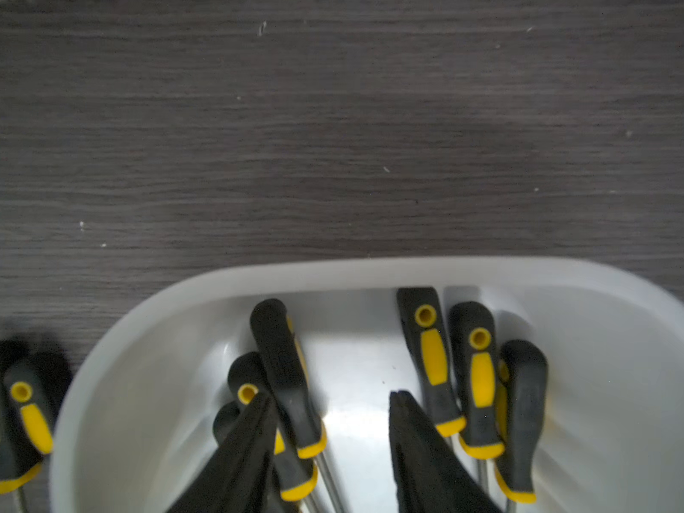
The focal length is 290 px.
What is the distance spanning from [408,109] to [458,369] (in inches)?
4.02

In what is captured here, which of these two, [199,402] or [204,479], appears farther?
[199,402]

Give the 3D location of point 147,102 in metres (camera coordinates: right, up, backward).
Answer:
(-0.080, 0.059, -0.111)

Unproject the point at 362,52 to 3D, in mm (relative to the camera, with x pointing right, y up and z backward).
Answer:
(8, 78, -116)

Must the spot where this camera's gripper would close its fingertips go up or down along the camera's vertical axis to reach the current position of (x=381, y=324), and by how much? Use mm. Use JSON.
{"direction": "up", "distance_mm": 21}

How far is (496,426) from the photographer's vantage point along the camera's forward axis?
0.120m

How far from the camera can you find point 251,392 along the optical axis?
111 mm

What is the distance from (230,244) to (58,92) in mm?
90

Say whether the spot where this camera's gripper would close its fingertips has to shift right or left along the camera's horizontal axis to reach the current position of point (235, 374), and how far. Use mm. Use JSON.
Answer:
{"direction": "left", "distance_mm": 36}

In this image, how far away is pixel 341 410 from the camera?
0.417ft

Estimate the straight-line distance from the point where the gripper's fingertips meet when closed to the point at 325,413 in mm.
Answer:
35

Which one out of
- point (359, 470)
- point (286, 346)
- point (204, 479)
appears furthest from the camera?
point (359, 470)

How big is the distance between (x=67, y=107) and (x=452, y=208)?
0.165m

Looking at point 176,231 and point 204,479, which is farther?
point 176,231

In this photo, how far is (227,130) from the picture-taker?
11.5cm

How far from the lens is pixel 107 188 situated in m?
0.114

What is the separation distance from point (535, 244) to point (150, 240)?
16.5cm

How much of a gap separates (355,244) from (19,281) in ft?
0.478

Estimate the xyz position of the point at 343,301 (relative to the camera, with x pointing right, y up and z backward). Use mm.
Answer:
(0, -17, -119)

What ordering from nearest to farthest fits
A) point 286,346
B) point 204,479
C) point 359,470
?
1. point 204,479
2. point 286,346
3. point 359,470

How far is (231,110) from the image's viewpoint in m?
0.114

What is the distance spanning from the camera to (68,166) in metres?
0.112

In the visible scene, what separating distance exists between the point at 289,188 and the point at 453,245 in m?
0.073

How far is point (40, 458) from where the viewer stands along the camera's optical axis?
0.410 ft

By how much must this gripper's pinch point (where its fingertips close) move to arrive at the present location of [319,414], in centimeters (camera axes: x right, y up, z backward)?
(-0.5, -1.7, -3.0)

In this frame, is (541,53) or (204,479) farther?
(541,53)

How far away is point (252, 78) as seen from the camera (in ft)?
0.372
